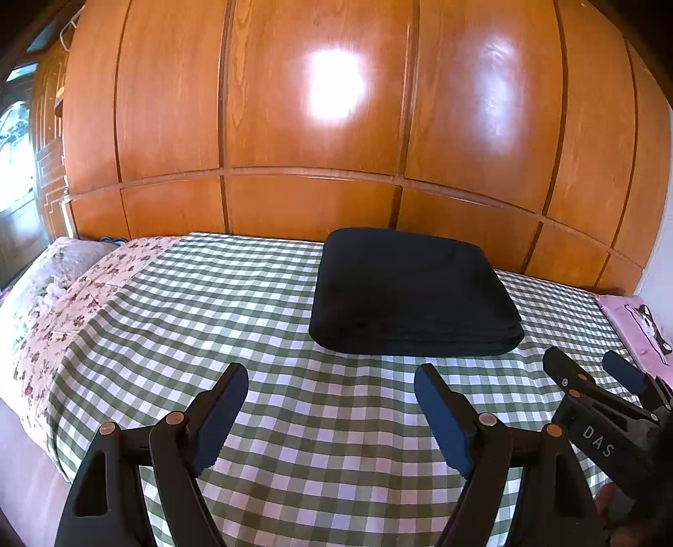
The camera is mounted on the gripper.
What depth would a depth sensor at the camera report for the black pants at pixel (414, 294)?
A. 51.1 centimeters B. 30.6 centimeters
B

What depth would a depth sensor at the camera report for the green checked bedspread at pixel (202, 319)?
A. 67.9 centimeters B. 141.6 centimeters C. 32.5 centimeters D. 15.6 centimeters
C

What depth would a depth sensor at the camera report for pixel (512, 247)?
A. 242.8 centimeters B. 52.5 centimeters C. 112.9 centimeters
B

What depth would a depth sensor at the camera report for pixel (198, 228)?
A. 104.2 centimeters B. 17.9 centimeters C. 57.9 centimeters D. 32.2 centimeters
C

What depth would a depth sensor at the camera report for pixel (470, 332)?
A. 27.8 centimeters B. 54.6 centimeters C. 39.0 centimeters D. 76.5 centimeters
A

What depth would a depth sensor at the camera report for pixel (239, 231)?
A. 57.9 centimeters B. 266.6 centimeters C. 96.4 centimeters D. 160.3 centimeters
A

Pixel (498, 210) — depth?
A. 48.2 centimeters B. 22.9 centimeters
A

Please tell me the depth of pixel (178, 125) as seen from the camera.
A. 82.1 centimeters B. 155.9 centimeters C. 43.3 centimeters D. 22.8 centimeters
C

